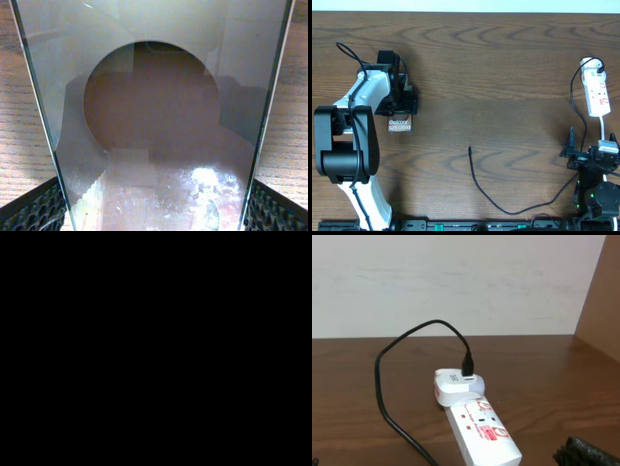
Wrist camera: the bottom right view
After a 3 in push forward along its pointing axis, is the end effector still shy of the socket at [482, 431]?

yes

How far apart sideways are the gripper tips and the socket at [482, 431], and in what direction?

2.6 in right

